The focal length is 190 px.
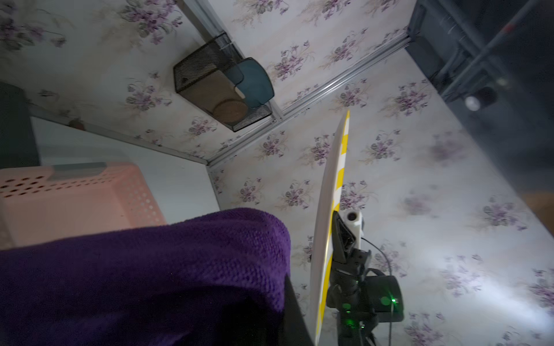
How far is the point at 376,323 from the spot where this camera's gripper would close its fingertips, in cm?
40.1

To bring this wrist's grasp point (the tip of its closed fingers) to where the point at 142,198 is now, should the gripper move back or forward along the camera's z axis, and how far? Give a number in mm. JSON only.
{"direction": "forward", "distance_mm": 344}

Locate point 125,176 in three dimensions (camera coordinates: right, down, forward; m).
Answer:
(-0.334, 0.012, 0.438)

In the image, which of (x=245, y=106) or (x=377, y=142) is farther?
(x=377, y=142)

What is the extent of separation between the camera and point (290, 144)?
0.864 m

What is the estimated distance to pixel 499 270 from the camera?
0.601 meters

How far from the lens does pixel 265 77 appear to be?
0.521 meters

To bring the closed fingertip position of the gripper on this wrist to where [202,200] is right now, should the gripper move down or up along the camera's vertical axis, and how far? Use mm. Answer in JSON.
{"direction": "down", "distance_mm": 56}

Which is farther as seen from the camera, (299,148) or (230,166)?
(230,166)

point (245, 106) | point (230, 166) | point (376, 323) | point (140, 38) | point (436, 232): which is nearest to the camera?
point (376, 323)

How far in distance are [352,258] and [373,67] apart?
758mm

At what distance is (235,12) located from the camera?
1.426 ft

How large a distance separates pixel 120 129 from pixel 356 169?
2.640 feet

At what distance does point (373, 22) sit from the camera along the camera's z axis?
640 mm

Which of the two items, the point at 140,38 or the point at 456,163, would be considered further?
the point at 456,163

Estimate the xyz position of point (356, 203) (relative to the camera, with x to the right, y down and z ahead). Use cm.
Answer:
(32.2, 11.9, 75.4)

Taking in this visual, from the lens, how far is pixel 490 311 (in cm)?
59.3

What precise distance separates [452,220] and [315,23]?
74.3cm

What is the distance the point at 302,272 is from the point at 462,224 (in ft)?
1.878

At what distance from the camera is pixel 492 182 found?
2.093 ft

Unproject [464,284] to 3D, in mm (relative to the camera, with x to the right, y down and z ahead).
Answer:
(615, 342, 622)

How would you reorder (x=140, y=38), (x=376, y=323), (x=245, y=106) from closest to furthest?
(x=376, y=323) < (x=140, y=38) < (x=245, y=106)

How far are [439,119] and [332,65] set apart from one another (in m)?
0.433

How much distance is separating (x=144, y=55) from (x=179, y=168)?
367 mm

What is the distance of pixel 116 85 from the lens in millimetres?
450

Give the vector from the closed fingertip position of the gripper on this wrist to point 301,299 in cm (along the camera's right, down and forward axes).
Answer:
(11.2, 42.6, 67.1)

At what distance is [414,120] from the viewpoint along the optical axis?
0.731 metres
